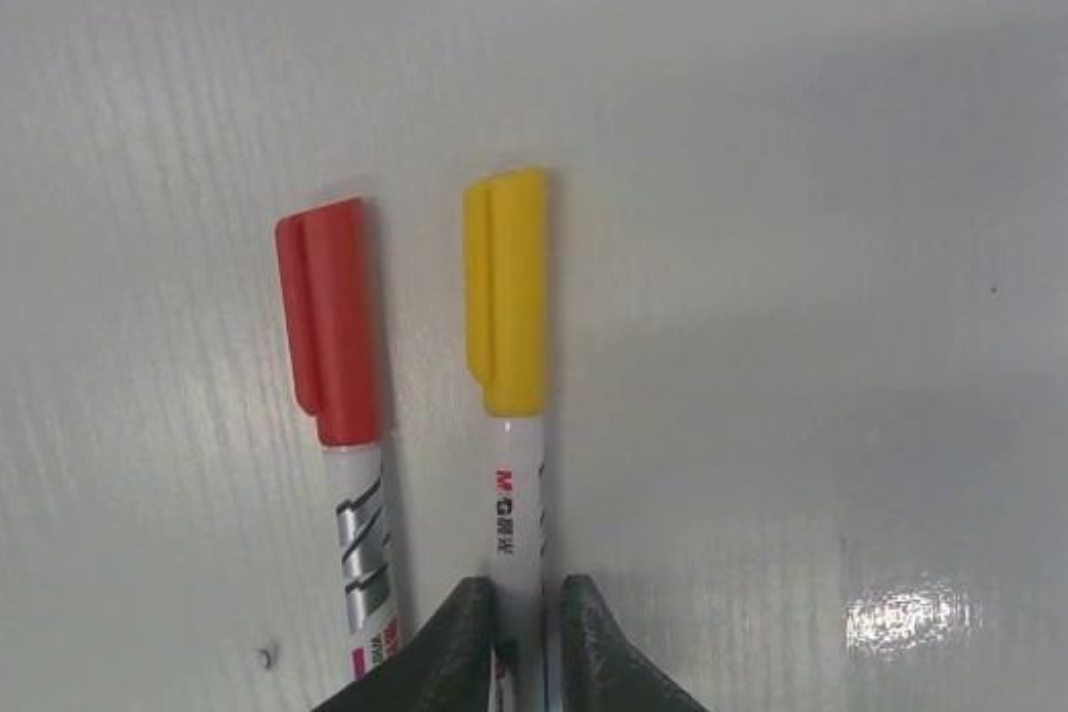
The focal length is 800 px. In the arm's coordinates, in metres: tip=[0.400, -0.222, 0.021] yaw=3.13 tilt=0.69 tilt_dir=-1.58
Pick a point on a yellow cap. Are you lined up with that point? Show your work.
Yellow cap: pixel (506, 289)
Spot straight below the gripper: (527, 592)
Error right in the image ≈ -0.003 m
Error up in the image ≈ 0.055 m
Image right, in the arm's axes = (cos(yaw), sin(yaw)) = (cos(3.13), sin(3.13)) = (-1.000, 0.012)
Image up, in the arm's axes = (-sin(yaw), cos(yaw)) = (-0.012, -1.000)
Move = error right × image right + error up × image up = -0.003 × (-1.000, 0.012) + 0.055 × (-0.012, -1.000) = (0.002, -0.055) m
Target = tip + move = (0.400, -0.222) + (0.002, -0.055) = (0.402, -0.277) m
Distance to move = √(0.002² + (-0.055)²) = 0.055 m
Lined up (within 0.02 m)? 0.055 ≥ 0.02, so no
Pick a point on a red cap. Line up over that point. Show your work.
Red cap: pixel (334, 320)
Spot straight below the gripper: (527, 592)
Error right in the image ≈ -0.032 m
Error up in the image ≈ 0.050 m
Image right, in the arm's axes = (cos(yaw), sin(yaw)) = (cos(3.13), sin(3.13)) = (-1.000, 0.012)
Image up, in the arm's axes = (-sin(yaw), cos(yaw)) = (-0.012, -1.000)
Move = error right × image right + error up × image up = -0.032 × (-1.000, 0.012) + 0.050 × (-0.012, -1.000) = (0.031, -0.050) m
Target = tip + move = (0.400, -0.222) + (0.031, -0.050) = (0.431, -0.272) m
Distance to move = √(0.031² + (-0.050)²) = 0.059 m
Lined up to begin with (within 0.02 m)? 0.059 ≥ 0.02, so no
